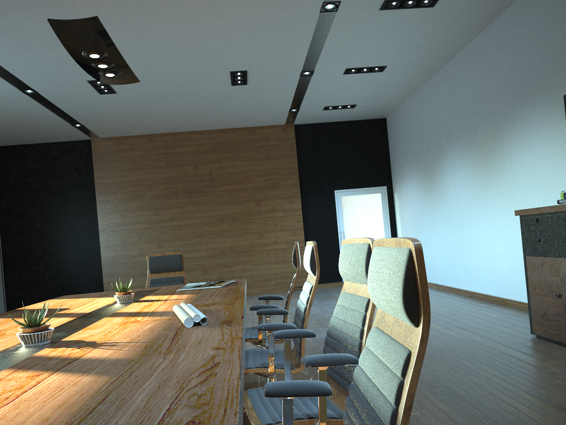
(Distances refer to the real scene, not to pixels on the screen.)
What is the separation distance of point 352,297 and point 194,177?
8898 mm

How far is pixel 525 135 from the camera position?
19.1 feet

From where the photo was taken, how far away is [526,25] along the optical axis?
5.61 metres

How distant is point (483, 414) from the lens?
2924mm

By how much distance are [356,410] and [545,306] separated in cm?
380

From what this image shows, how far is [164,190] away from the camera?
10675 mm

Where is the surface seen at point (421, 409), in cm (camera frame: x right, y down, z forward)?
(87, 110, 309)

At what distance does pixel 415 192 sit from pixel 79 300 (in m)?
7.22

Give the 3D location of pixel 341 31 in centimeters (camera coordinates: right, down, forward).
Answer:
(75, -258, 620)

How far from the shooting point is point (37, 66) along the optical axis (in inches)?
253

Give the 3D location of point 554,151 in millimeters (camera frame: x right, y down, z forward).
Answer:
(2947, -908, 5311)

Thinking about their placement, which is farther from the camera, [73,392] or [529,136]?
[529,136]

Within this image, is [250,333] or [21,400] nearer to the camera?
[21,400]

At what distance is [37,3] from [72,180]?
246 inches

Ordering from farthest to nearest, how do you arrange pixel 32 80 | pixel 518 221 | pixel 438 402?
pixel 32 80 → pixel 518 221 → pixel 438 402

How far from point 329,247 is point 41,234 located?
628 cm

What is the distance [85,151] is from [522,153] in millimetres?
8667

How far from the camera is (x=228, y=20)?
563 centimetres

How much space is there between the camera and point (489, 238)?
6.91 m

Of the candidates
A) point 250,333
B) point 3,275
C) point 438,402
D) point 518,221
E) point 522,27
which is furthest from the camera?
point 3,275

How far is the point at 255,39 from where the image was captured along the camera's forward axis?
20.4ft

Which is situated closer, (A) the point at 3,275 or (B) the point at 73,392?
(B) the point at 73,392

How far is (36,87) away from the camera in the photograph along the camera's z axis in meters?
7.20
